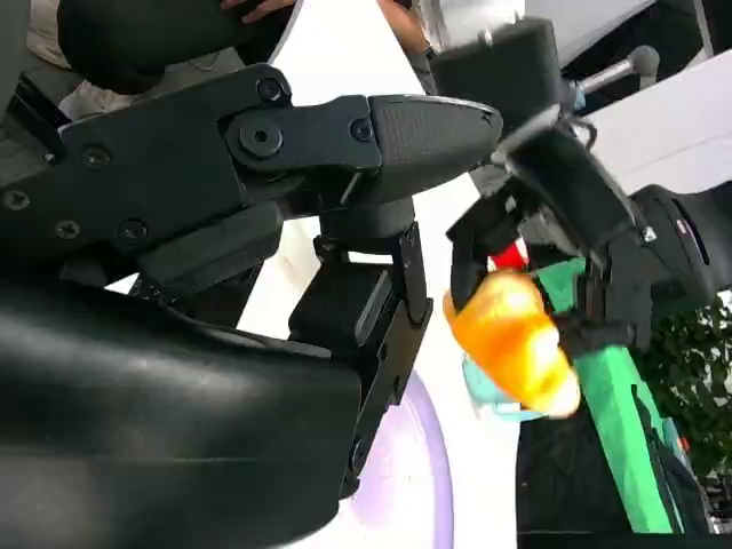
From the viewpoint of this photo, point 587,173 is 8.8 inches away.
